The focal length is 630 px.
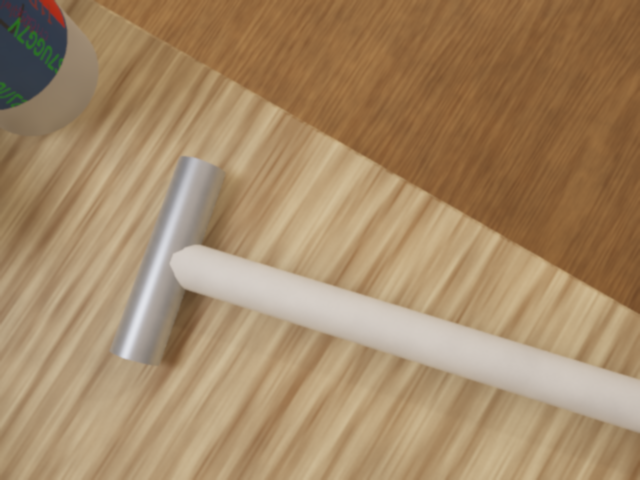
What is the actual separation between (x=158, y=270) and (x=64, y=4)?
0.187 metres

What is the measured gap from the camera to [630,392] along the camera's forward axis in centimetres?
30.0

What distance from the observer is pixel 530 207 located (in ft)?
3.636

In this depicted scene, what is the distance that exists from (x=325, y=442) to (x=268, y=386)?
1.65 inches

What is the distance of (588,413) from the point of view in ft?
1.001

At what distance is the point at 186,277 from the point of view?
1.072 feet

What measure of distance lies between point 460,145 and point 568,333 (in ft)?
2.772

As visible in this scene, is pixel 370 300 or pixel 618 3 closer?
pixel 370 300

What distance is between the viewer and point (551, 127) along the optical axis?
44.53 inches

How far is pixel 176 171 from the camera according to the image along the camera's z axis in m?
0.339

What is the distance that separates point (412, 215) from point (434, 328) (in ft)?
0.222

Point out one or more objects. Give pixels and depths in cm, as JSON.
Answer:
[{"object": "hammer", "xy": [339, 313], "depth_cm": 31.6}]

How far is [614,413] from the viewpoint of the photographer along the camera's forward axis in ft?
0.986

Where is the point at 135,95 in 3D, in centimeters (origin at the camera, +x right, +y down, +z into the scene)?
(-11.0, -8.6, 37.3)

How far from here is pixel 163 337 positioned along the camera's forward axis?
0.328 m

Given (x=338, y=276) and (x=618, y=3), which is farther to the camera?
(x=618, y=3)

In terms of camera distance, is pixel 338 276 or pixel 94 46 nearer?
pixel 338 276

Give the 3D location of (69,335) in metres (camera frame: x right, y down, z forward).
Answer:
(-0.140, 0.053, 0.350)
